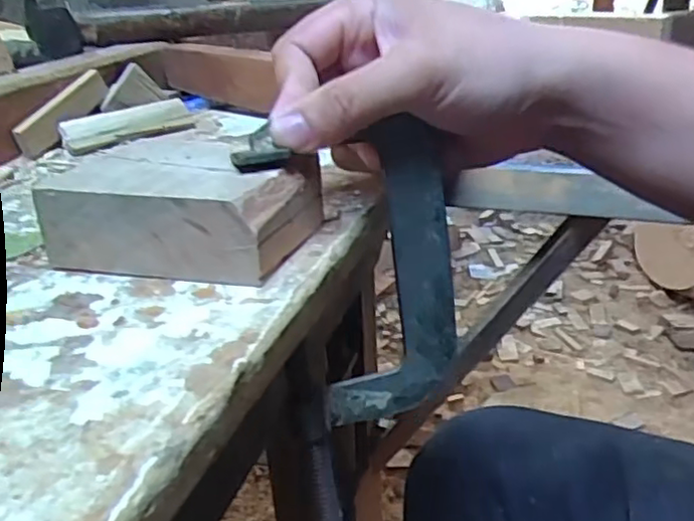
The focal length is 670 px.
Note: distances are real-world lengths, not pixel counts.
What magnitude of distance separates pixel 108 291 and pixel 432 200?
0.453ft

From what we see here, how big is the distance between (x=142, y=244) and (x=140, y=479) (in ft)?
0.367

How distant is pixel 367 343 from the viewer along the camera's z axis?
2.222ft

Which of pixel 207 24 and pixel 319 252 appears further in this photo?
pixel 207 24

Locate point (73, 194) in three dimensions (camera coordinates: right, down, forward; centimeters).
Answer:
(-10.2, -2.5, 24.9)

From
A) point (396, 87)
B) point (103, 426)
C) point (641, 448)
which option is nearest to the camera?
point (103, 426)

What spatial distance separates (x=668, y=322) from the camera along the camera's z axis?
59.36 inches

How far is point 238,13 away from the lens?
549 millimetres

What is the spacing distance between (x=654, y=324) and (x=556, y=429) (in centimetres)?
115.3

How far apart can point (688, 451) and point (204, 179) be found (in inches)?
15.25

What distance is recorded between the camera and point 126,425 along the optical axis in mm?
179

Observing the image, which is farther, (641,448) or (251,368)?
(641,448)

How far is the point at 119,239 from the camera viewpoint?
25.3 centimetres

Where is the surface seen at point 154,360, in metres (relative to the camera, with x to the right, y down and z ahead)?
(-0.060, 0.031, 0.207)

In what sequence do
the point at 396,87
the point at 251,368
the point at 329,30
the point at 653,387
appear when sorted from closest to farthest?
1. the point at 251,368
2. the point at 396,87
3. the point at 329,30
4. the point at 653,387

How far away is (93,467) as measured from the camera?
0.166 m

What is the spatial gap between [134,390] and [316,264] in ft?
0.303

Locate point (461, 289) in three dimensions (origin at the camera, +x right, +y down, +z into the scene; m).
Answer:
(0.308, 0.077, 1.796)

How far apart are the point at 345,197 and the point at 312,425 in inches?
4.35

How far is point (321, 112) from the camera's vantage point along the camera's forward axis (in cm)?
25.5

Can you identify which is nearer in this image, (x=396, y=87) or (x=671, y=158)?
(x=396, y=87)

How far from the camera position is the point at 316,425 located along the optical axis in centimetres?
30.0

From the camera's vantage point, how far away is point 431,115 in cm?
26.4
